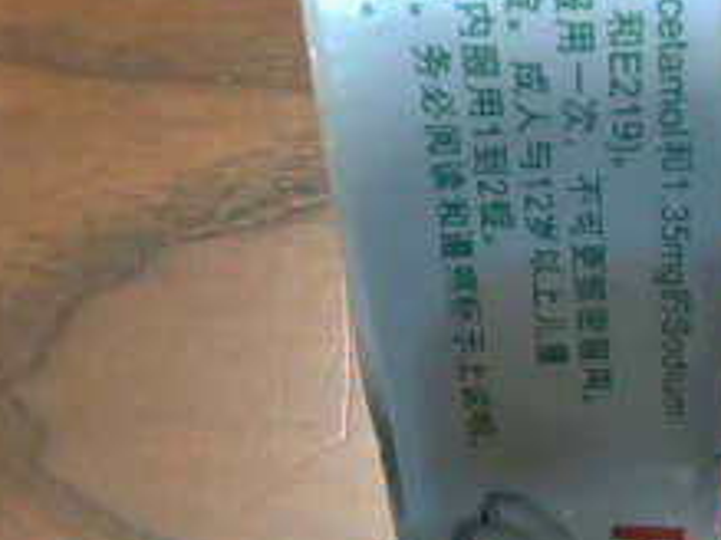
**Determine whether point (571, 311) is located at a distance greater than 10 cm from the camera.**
no

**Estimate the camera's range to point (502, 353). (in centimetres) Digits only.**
6.4

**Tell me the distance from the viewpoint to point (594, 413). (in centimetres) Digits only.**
6.5

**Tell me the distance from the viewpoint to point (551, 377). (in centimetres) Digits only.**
6.4

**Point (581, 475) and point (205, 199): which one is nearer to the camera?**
point (581, 475)

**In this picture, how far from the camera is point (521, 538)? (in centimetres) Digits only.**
7.0

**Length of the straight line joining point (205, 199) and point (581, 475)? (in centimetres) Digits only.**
8.1

